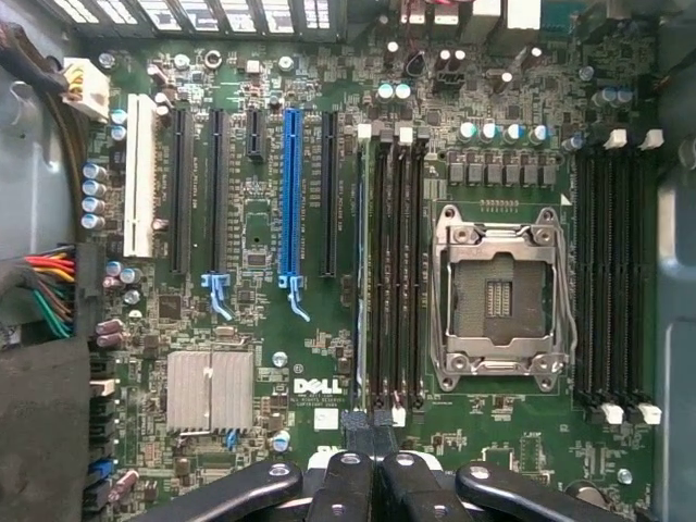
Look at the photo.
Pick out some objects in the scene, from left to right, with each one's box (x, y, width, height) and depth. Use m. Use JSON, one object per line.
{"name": "multicolored wire bundle", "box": [24, 246, 51, 92], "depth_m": 0.204}
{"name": "white power connector", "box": [63, 58, 47, 65], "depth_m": 0.220}
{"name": "green computer motherboard", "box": [90, 30, 566, 490], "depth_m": 0.230}
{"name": "white PCI slot", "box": [123, 95, 34, 163], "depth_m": 0.228}
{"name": "silver heatsink", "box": [166, 351, 88, 80], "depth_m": 0.230}
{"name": "black PCIe slot", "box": [170, 109, 24, 165], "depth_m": 0.230}
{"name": "black PCIe slot", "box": [208, 110, 21, 164], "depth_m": 0.231}
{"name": "black RAM slot", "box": [246, 109, 19, 54], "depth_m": 0.231}
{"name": "blue PCIe slot", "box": [278, 109, 32, 213], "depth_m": 0.230}
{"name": "black PCIe slot", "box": [320, 112, 18, 165], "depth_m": 0.233}
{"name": "black PCIe slot", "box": [370, 142, 21, 266], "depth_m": 0.236}
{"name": "black PCIe slot", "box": [387, 146, 23, 252], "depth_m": 0.238}
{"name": "black PCIe slot", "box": [407, 139, 19, 270], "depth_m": 0.236}

